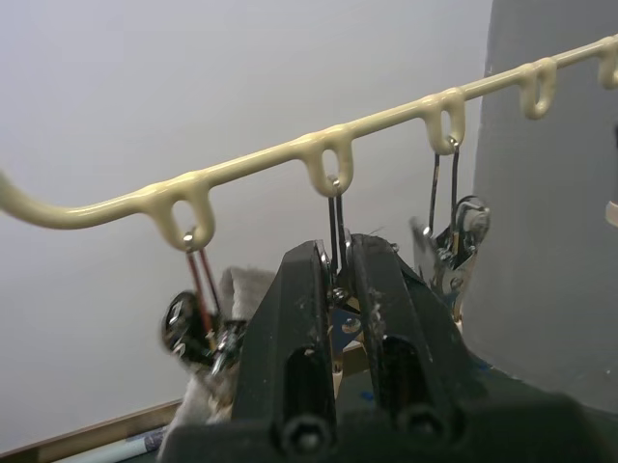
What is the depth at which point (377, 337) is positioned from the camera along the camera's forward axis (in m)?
0.067

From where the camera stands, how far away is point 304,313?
0.242 ft

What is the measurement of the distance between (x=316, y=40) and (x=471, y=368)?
77.5 centimetres

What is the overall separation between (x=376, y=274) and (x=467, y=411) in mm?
36

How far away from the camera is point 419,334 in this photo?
66mm

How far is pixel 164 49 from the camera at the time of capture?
0.671 meters

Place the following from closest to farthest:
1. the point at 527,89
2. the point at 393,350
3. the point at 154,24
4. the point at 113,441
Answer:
the point at 393,350
the point at 527,89
the point at 154,24
the point at 113,441

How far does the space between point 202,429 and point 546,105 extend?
0.187m

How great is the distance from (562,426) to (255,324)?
51 millimetres

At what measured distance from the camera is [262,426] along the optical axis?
0.054 meters

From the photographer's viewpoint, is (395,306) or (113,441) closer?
(395,306)

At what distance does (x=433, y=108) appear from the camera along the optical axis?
14.0cm

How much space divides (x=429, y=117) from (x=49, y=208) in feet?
0.412

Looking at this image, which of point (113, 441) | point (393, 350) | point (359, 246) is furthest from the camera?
point (113, 441)

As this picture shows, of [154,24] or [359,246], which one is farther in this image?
[154,24]

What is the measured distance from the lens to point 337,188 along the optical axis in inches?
4.86

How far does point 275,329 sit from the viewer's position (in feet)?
0.235

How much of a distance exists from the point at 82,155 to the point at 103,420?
25.90 inches

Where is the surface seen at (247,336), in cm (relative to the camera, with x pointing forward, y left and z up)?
(7.3, 1.1, -2.0)

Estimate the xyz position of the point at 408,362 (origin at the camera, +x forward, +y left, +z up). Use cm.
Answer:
(6.4, -1.7, -2.2)

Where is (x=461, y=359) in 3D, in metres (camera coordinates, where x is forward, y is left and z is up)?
(0.063, -0.026, -0.021)

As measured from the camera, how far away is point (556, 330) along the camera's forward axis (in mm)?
825

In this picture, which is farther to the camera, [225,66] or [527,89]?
[225,66]
